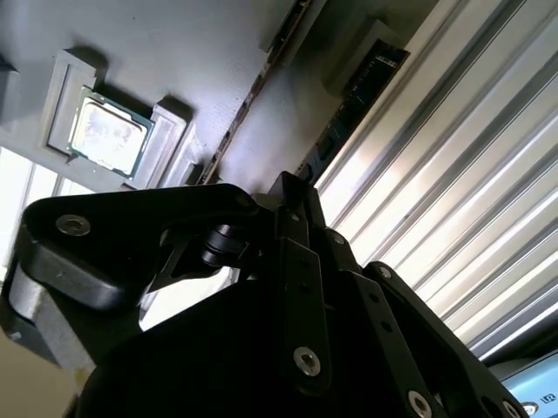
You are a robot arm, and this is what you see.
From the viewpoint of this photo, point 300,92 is 17.3 centimeters away.
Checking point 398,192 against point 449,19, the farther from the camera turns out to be point 398,192.
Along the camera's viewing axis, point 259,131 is 18.3 centimeters out.
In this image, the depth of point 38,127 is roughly 17.5 centimeters.
